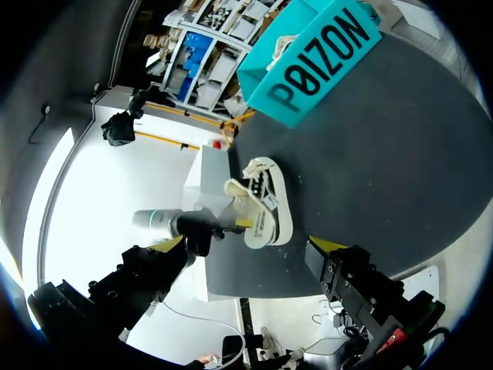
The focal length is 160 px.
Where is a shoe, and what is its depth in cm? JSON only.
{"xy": [259, 194], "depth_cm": 37.1}
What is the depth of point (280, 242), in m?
0.35
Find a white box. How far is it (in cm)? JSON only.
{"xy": [225, 65], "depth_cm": 173.6}
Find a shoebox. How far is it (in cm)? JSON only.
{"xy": [313, 65], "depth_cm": 26.4}
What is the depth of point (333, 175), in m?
0.29
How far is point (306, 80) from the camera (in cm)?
29.9
